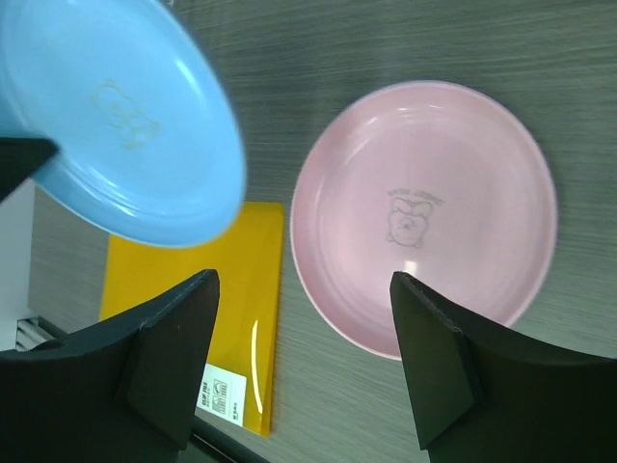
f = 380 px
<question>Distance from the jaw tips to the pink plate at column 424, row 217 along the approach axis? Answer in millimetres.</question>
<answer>About 110 mm</answer>
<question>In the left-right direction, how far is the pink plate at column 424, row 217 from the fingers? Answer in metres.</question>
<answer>Right by 0.089 m</answer>
